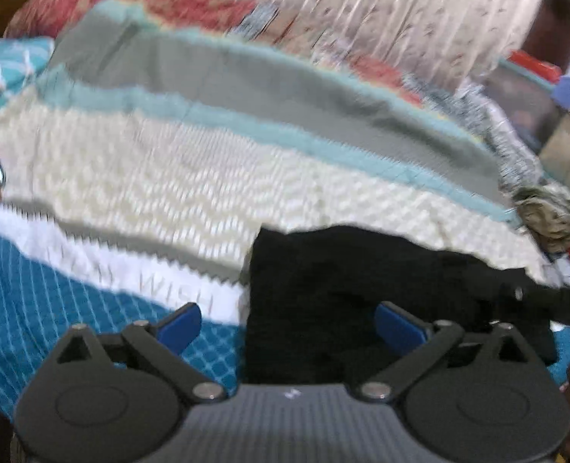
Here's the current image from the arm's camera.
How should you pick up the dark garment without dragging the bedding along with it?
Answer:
Pinch only a raised fold of the dark fabric and lift it straight up, keeping your fingertips from catching the cover underneath.
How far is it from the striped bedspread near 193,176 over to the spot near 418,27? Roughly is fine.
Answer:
143 cm
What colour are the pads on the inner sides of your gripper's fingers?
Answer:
The pads are blue.
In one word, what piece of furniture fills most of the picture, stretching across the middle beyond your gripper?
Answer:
Bed
